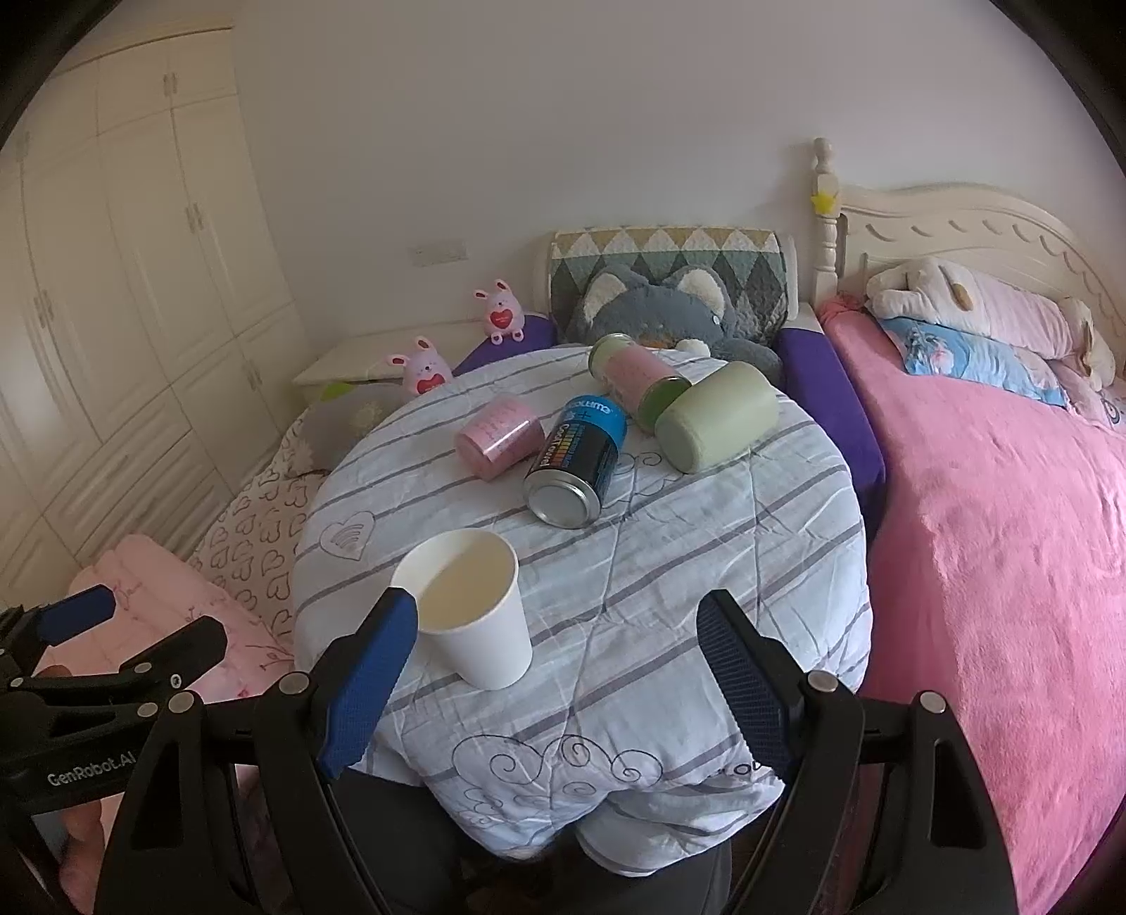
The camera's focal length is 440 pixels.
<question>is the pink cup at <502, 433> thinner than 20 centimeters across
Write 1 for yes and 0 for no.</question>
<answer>1</answer>
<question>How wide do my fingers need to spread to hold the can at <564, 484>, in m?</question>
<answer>0.06 meters wide.</answer>
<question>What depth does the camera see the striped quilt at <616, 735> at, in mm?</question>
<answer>Approximately 219 millimeters.</answer>
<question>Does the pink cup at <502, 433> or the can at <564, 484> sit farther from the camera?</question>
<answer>The pink cup is more distant.</answer>
